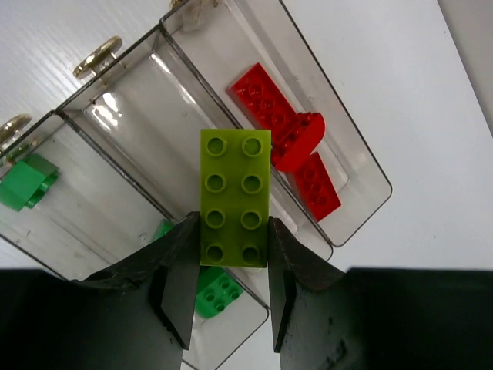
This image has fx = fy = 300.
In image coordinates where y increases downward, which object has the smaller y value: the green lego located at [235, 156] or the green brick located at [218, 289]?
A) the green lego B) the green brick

A) the green lego

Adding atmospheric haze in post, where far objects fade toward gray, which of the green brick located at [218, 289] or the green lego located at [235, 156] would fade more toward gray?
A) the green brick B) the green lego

A) the green brick

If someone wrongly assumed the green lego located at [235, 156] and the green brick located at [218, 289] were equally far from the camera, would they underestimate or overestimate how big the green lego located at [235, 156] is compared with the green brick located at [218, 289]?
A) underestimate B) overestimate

B) overestimate

